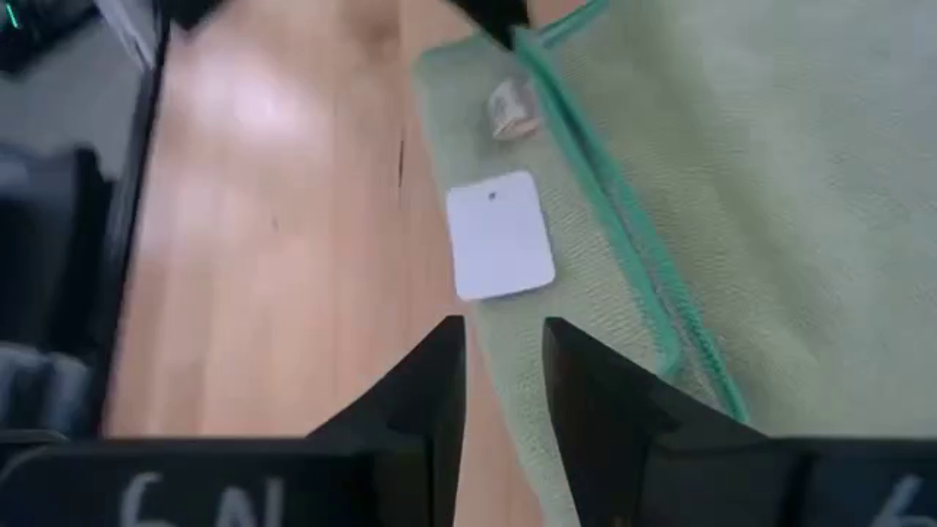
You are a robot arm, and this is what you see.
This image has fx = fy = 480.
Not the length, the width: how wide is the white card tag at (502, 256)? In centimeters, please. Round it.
4 centimeters

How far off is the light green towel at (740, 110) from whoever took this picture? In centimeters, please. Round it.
17 centimeters

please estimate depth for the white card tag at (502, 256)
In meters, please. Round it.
0.19 meters

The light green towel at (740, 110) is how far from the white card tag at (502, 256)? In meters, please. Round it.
0.10 meters

